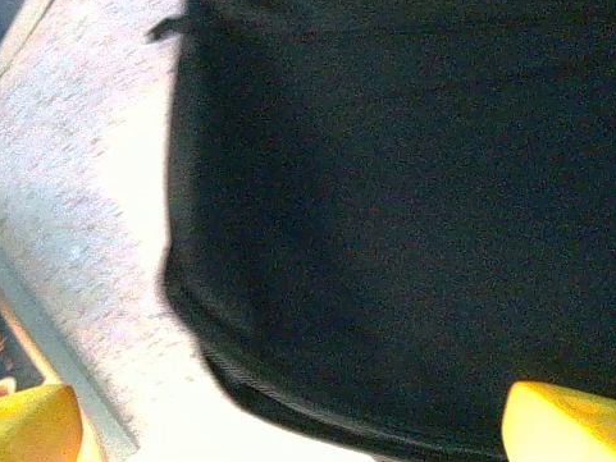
Question: How much distance separates the camera from the surface at (247, 0) (mm)? Tell me briefly.
Answer: About 236 mm.

Question: how far is the surface at (195, 266) from the surface at (131, 454) in real life
In mm, please. Tell me briefly.
Answer: Close to 161 mm.

Question: What's the depth of the surface at (63, 246) in this frame (mm)? Tell me briefly.
Answer: 302 mm from the camera.

Question: Which has the lower depth value, the surface at (546, 78) or the surface at (195, 266)? Tell me briefly.
Answer: Going with the surface at (195, 266).

Question: Distance between the surface at (436, 358) and the surface at (63, 246) please
In mm, please. Tell me briefly.
Answer: About 231 mm.

Question: What's the camera's distance to the surface at (328, 214) (mm)? Tell me briefly.
Answer: 217 mm.

